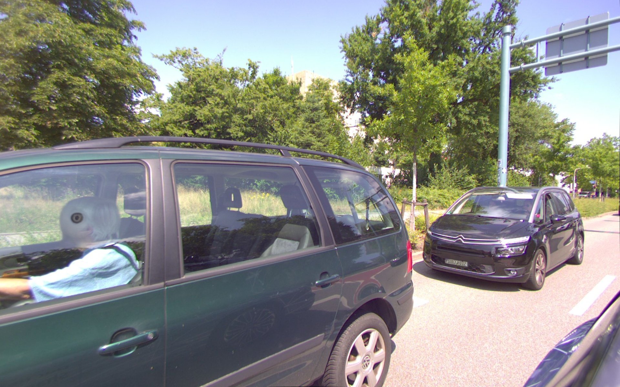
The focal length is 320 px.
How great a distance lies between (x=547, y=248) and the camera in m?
5.25

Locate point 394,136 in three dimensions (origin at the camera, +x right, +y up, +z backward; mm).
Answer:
(2522, 1459, -9104)

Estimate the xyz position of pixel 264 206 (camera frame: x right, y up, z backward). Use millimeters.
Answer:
(-293, -117, -2266)

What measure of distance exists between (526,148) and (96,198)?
3867cm

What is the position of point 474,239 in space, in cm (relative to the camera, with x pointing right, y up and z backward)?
(265, -75, -503)

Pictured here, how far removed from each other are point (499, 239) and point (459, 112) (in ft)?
69.0

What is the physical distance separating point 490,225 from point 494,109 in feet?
80.5

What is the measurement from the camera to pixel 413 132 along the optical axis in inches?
351

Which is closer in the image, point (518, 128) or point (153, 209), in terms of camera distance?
point (153, 209)

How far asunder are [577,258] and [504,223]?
3.04m

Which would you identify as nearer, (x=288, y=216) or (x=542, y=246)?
(x=288, y=216)

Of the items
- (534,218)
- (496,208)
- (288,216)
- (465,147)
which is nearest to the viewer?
(288,216)

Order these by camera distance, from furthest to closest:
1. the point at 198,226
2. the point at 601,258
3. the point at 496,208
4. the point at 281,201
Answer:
the point at 601,258, the point at 496,208, the point at 198,226, the point at 281,201

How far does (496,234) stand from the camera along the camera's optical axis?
195 inches

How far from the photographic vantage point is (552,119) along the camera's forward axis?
38115mm

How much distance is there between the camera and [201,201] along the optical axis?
1610 millimetres

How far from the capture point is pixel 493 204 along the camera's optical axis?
6844 millimetres

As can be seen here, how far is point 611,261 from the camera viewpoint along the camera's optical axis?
6.92 meters

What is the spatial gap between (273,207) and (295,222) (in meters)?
1.49

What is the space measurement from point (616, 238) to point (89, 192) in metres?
14.3

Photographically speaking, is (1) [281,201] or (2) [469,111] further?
(2) [469,111]

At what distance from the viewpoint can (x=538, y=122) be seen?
107ft

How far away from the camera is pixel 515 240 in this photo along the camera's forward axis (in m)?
4.84
